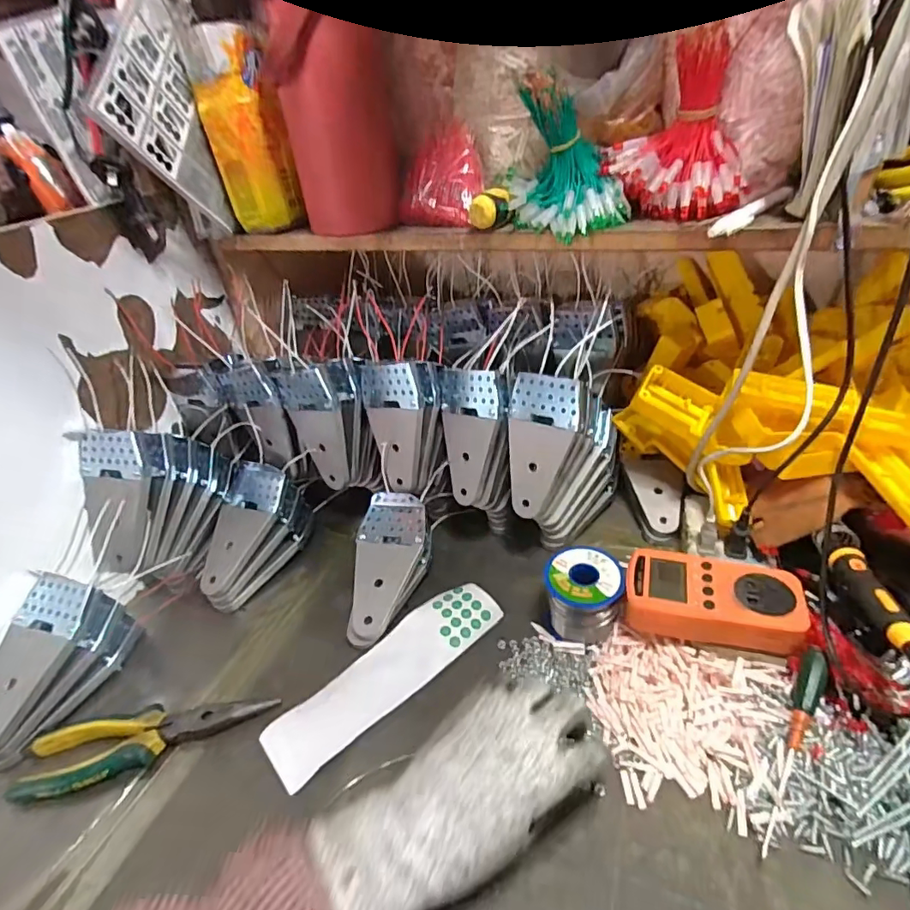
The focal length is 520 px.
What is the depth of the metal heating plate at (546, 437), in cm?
49.3
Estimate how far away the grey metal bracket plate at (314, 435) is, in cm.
53.5
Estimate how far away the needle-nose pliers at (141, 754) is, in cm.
41.8
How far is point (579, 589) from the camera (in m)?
0.43
